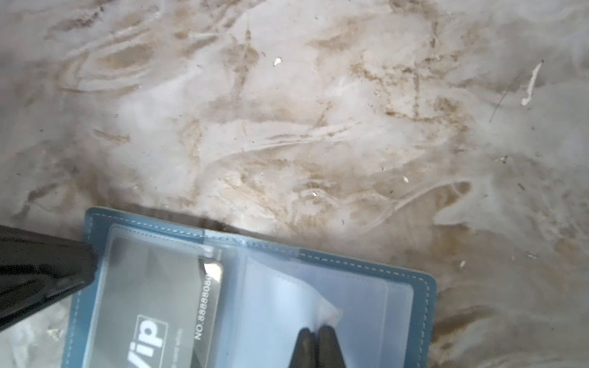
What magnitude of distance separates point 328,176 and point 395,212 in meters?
0.032

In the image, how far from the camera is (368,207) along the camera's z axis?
0.431 ft

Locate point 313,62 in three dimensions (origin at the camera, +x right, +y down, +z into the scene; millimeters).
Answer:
(9, -51, 136)

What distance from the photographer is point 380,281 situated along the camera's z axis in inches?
5.05

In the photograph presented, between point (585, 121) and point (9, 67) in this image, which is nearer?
point (585, 121)

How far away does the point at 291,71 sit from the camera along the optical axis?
13.8 centimetres

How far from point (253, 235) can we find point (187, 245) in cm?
2.8

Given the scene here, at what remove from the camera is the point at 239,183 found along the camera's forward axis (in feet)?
0.463

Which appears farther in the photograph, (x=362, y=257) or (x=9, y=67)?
(x=9, y=67)

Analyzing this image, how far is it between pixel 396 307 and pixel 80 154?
6.28 inches

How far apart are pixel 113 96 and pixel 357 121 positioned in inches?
4.58

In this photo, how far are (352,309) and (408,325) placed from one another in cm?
2.3

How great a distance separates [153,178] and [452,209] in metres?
0.135

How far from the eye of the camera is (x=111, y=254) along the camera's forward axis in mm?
146

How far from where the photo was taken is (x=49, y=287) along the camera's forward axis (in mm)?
122

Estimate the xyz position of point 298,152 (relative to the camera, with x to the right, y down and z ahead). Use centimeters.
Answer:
(0.2, -1.3, 13.7)

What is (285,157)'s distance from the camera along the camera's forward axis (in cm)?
13.8

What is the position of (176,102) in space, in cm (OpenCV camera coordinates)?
(-5.5, -3.6, 14.7)

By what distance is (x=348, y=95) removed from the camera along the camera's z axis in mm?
133

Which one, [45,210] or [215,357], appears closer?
[215,357]

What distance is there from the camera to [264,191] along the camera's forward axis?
0.139m
